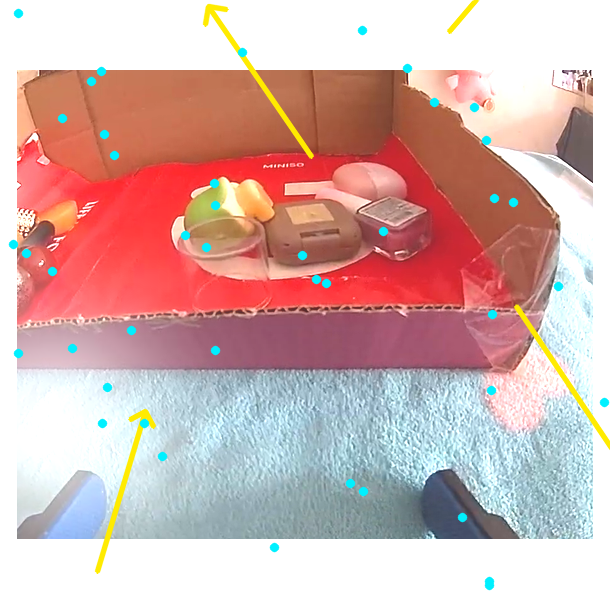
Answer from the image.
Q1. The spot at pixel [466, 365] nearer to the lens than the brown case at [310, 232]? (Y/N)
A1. Y

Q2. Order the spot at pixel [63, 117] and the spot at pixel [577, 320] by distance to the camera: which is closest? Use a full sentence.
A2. Between the spot at pixel [63, 117] and the spot at pixel [577, 320], the lens is nearest to the spot at pixel [577, 320].

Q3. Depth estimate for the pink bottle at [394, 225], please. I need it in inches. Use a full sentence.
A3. The camera is separated from the pink bottle at [394, 225] by 7.4in.

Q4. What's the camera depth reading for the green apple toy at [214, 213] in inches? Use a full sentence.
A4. The z-distance from the camera to the green apple toy at [214, 213] is 7.4in.

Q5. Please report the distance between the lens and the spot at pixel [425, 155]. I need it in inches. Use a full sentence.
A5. The distance from the camera to the spot at pixel [425, 155] is 9.4in.

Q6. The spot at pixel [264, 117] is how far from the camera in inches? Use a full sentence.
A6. Looking through the camera, the spot at pixel [264, 117] is about 12.4in away.

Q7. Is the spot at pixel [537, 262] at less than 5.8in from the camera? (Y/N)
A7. Y

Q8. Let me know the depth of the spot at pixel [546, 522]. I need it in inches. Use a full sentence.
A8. The camera is separated from the spot at pixel [546, 522] by 3.7in.

